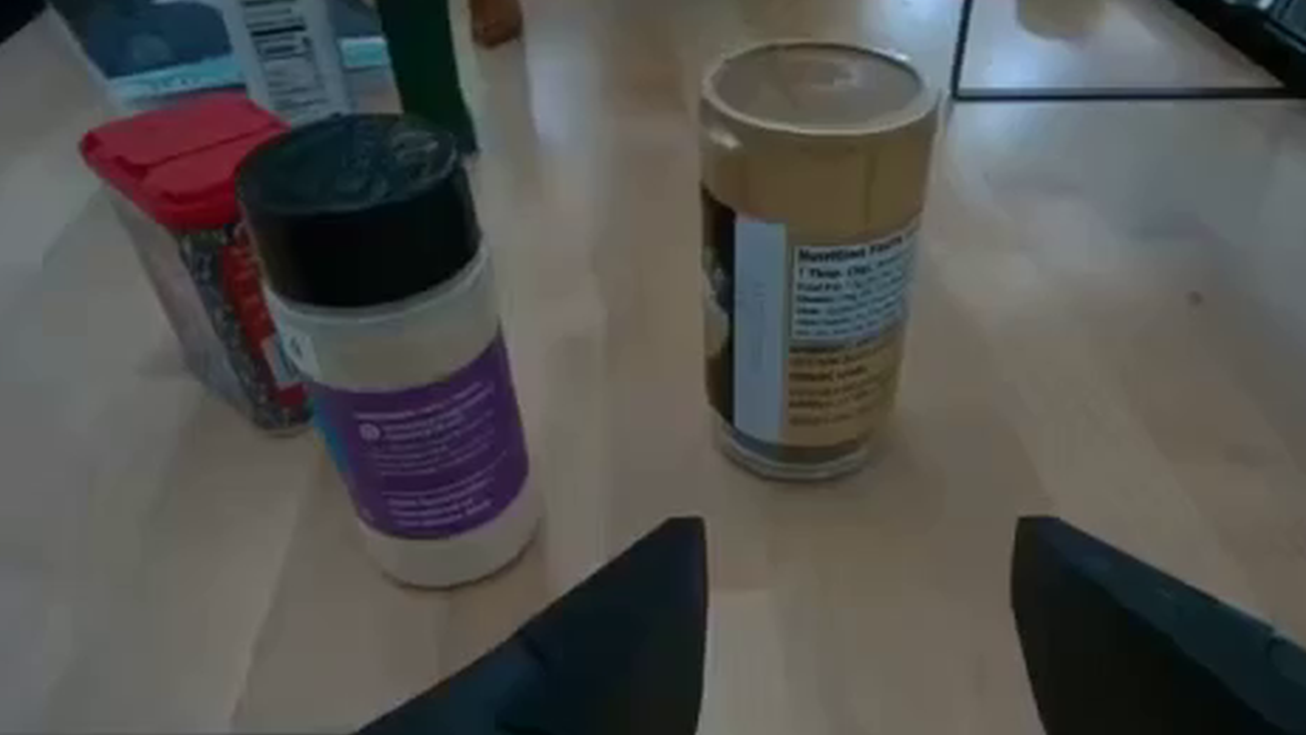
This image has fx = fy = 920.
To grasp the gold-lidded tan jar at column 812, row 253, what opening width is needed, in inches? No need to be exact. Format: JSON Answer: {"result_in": 2}
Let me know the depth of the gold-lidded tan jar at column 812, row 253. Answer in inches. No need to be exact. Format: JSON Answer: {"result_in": 9}
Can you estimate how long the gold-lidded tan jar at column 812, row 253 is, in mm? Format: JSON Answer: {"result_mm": 121}
